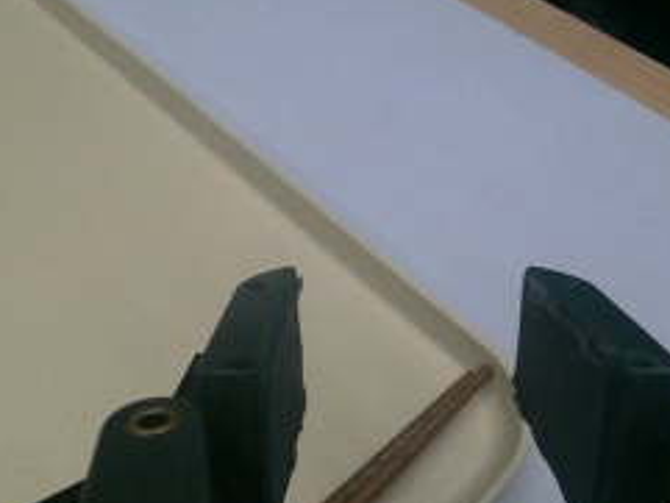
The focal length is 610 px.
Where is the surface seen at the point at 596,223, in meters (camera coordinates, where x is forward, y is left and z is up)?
(0.276, -0.121, 0.013)

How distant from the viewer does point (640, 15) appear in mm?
1629

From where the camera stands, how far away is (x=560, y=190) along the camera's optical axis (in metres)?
0.288

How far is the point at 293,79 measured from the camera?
320 millimetres

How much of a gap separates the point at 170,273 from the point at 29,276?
49 mm

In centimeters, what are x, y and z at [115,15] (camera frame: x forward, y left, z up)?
(33.9, 12.0, 12.9)

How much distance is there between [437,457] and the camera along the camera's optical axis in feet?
0.626

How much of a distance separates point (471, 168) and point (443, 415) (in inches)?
5.39

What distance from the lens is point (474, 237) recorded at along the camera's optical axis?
0.854 ft

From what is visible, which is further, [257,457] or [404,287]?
[404,287]

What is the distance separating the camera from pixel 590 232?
272mm

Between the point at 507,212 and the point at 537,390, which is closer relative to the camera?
the point at 537,390

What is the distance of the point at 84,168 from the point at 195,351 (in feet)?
0.336

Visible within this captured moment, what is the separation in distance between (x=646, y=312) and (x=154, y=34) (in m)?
0.280

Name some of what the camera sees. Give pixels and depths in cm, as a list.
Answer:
- chopsticks (368, 487): 17.5 cm

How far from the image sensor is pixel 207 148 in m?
0.271

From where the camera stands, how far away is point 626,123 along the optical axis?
331 mm

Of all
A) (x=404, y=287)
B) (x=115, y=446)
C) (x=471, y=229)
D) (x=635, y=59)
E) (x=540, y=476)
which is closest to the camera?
(x=115, y=446)
